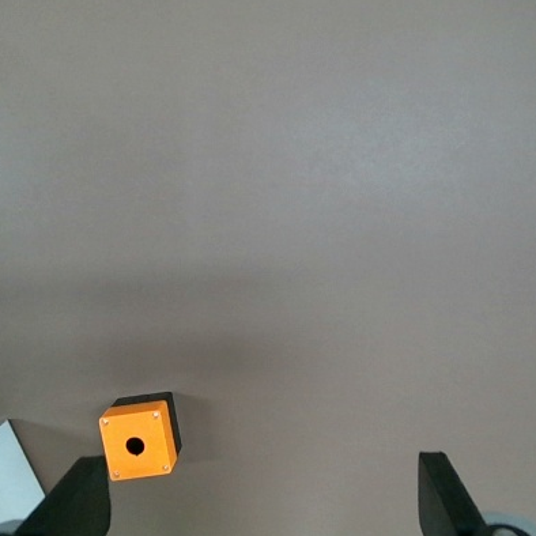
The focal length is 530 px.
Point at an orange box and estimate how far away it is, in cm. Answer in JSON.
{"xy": [139, 429], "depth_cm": 60.5}
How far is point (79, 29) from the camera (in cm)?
60.2
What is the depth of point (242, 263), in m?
0.642
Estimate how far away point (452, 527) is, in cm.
11.7
